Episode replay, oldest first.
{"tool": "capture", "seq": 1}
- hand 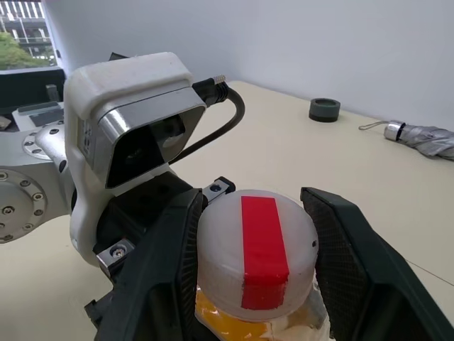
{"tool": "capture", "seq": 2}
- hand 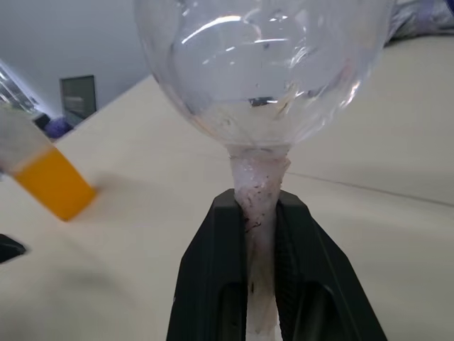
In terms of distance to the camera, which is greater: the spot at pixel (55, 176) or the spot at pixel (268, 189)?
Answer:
the spot at pixel (55, 176)
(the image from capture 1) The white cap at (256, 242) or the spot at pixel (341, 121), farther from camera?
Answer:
the spot at pixel (341, 121)
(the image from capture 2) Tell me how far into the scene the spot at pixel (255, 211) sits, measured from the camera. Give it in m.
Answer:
0.076 m
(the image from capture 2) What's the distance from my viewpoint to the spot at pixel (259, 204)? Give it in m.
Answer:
0.076 m
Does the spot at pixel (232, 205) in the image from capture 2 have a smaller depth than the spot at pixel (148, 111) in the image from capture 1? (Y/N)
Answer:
Y
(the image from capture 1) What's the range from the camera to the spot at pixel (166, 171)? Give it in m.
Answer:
0.167 m
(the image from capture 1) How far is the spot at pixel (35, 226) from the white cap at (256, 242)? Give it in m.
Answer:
0.180 m
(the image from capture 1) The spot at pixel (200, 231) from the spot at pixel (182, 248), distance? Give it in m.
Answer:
0.018 m
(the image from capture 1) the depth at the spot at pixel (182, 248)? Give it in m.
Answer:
0.066 m
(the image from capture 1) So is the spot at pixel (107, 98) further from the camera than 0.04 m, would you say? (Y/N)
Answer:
Y
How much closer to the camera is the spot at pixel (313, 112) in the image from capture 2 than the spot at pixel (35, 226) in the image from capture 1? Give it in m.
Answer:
0.109 m
